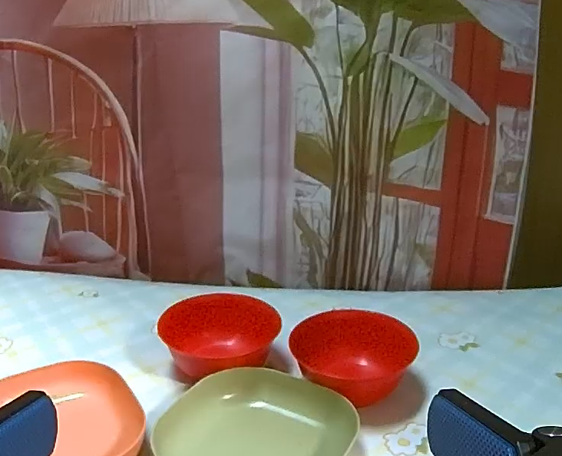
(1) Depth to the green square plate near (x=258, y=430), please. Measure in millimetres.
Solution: About 469 millimeters
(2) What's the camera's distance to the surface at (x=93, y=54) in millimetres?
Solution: About 718 millimeters
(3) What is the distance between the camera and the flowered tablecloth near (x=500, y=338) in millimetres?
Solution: About 614 millimeters
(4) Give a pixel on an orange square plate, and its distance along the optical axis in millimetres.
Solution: (x=93, y=407), 480 millimeters
